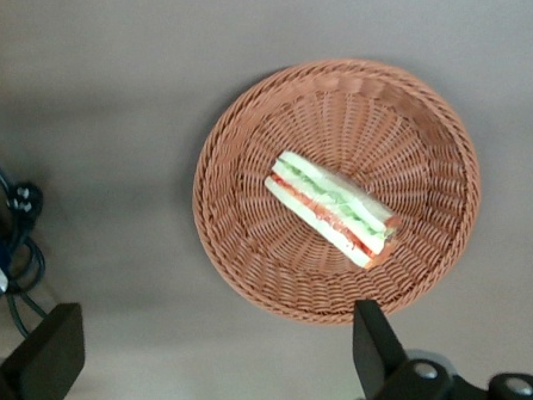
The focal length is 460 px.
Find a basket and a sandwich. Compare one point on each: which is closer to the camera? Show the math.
Basket: at (250, 256), depth ≈ 52.7 cm
Sandwich: at (332, 208), depth ≈ 43.8 cm
Compare the depths: 43.8 < 52.7
Answer: sandwich
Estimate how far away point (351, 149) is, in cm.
50.0
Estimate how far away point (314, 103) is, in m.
0.486
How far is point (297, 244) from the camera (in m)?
0.535
